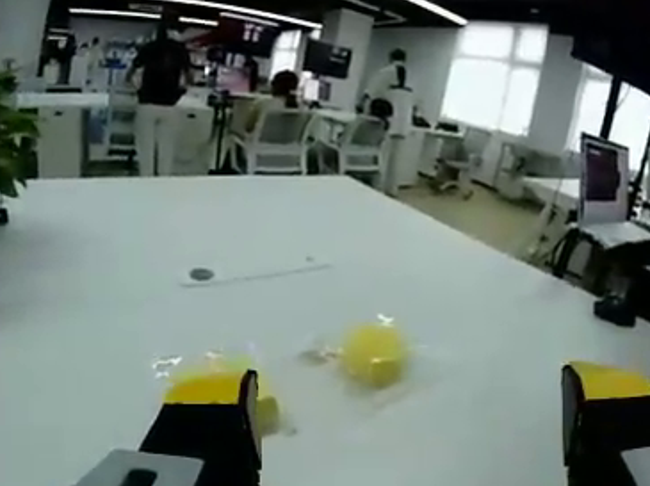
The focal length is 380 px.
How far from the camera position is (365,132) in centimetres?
310.3

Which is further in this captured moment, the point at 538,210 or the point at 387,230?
the point at 538,210

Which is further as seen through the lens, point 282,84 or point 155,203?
point 282,84

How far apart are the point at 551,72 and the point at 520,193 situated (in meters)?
1.820

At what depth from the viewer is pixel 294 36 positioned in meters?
6.244

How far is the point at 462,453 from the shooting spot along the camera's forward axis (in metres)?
0.336

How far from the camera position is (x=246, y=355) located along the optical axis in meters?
0.453

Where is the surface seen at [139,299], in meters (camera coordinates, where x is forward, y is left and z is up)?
(0.515, 0.282, -0.090)

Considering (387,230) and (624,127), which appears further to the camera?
(624,127)

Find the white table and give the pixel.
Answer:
(48,305)

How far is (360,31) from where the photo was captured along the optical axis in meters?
6.048

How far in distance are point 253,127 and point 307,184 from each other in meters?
1.710

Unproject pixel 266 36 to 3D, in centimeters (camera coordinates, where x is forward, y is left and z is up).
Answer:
(320.0, 65.1, 192.0)

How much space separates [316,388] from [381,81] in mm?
3611

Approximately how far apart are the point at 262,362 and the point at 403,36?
711.8 cm

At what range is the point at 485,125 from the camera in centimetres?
510.4

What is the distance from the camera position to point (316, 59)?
3.537m

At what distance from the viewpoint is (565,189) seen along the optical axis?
199.1 centimetres
